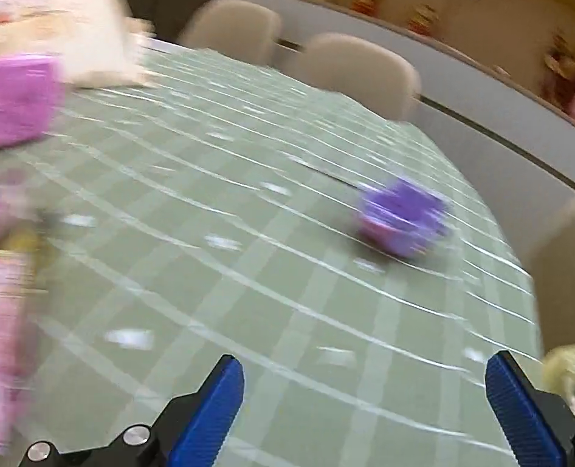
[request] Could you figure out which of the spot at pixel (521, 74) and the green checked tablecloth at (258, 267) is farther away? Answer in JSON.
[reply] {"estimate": "spot at pixel (521, 74)"}
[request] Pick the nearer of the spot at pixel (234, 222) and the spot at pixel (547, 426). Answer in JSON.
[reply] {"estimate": "spot at pixel (547, 426)"}
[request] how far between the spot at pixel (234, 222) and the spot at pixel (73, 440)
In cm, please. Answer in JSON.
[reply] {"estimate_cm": 19.1}
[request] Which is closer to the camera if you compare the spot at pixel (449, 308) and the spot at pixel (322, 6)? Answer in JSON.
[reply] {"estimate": "spot at pixel (449, 308)"}
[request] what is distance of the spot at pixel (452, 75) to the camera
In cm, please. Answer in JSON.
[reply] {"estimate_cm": 111.0}
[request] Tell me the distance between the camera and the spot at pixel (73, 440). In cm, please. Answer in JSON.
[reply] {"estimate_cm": 12.5}
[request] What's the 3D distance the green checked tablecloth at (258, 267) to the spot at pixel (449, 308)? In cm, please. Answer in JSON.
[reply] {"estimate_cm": 14.8}
